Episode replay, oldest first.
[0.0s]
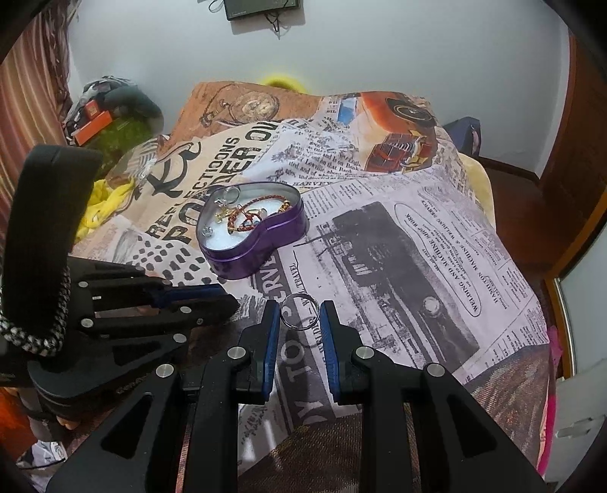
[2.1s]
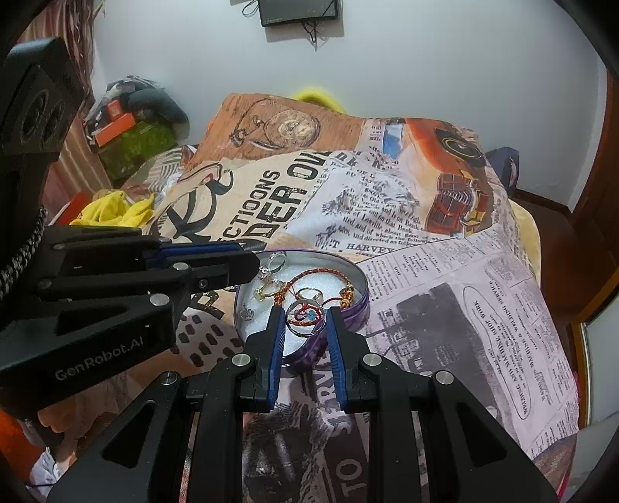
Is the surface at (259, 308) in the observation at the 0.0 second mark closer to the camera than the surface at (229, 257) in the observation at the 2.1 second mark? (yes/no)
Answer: no
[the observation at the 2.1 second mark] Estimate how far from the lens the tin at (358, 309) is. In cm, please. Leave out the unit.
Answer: 15.6
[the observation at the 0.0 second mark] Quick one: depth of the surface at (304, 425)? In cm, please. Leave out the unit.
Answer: 10.4
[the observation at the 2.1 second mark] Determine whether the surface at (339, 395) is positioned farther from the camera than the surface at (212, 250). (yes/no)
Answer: no
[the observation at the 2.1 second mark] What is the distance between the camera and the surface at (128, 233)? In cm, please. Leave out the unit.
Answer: 11.4
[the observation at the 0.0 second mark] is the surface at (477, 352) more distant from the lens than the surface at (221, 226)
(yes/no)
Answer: no
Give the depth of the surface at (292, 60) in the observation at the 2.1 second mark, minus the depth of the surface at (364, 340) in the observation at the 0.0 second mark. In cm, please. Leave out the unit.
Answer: 82.8
